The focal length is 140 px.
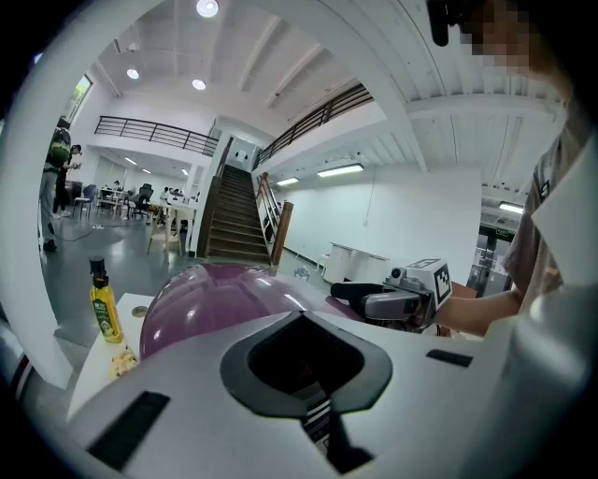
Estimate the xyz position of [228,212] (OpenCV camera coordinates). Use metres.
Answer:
(-1.700, -0.718, 3.176)

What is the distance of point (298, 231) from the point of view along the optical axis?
4439 millimetres

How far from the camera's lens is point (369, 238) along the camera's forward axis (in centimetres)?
261.9

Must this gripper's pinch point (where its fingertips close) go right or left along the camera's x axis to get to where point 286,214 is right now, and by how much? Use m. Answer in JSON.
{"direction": "left", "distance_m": 0.250}

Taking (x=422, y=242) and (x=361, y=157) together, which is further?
(x=361, y=157)

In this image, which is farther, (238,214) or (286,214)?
(238,214)

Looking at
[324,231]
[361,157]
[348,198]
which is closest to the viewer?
[361,157]

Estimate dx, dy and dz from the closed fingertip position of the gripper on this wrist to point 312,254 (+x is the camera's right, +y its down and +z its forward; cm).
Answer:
(36.7, 26.2, 370.7)

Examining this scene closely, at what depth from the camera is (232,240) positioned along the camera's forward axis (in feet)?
8.662

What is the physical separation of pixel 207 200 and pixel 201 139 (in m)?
4.914

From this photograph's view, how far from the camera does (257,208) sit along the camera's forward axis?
4.016 m

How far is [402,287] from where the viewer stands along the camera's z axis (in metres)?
0.194

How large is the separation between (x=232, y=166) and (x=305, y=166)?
136.98 inches

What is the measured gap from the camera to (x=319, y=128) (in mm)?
2256

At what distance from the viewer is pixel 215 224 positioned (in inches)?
104.62

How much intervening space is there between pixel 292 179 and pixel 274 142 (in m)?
1.932

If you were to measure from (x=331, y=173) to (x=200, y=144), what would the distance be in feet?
17.834

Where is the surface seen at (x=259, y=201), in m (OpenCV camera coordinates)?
(-1.227, -1.272, 4.213)

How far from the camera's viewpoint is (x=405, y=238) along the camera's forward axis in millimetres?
2086

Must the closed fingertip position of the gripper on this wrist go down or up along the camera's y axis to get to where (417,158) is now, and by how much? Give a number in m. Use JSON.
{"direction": "up", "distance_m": 1.374}

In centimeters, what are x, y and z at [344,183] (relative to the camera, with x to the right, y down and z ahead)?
(112.2, -144.7, 324.5)

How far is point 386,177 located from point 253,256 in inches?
121.88

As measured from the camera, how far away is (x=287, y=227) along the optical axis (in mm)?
2777

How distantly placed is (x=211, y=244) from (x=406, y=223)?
3458 mm

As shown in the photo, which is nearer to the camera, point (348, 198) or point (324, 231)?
point (348, 198)

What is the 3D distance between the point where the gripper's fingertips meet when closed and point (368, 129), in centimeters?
232.8

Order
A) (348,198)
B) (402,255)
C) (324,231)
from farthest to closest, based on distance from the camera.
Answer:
(324,231), (348,198), (402,255)
